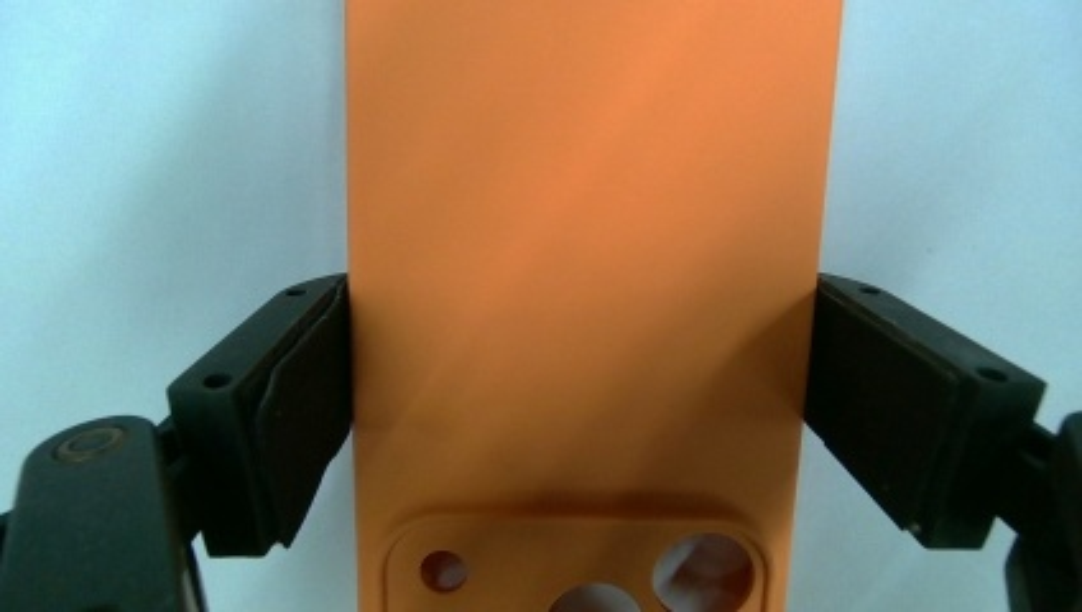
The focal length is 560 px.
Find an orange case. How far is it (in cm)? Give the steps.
Pixel: (588, 136)
Edge pixels: (353, 306), (810, 306)
Apparent span = 810 - 353 = 457 px
True span ≈ 6.7 cm
Depth = focal length · true span / apparent span = 560 · 6.7 / 457 = 8.2 cm
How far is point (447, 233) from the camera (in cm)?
8.0
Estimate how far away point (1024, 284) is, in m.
0.101
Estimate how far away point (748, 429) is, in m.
0.084
